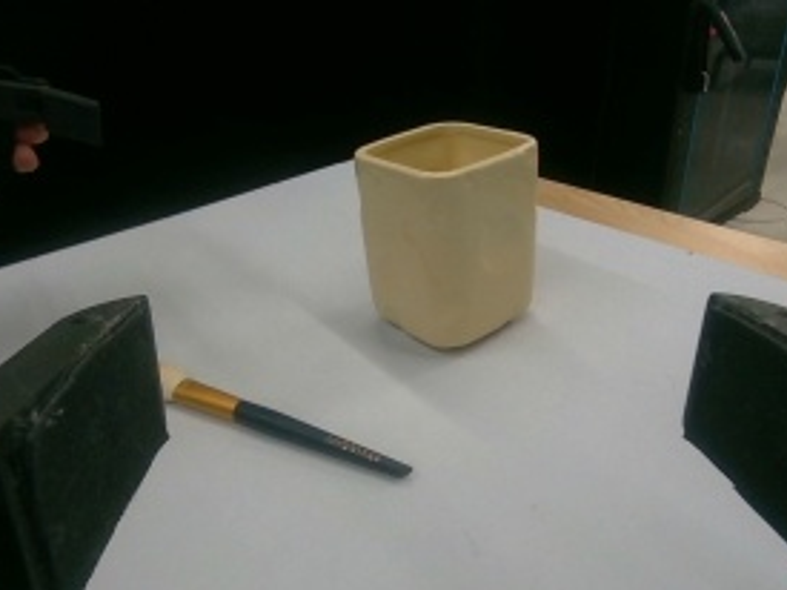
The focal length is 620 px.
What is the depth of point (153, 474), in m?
0.311
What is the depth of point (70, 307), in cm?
47.5
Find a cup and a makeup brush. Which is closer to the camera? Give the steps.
Cup: at (445, 176), depth ≈ 30.7 cm
Makeup brush: at (184, 390), depth ≈ 34.8 cm
Comparison: 30.7 < 34.8
Closer: cup
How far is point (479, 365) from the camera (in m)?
0.358
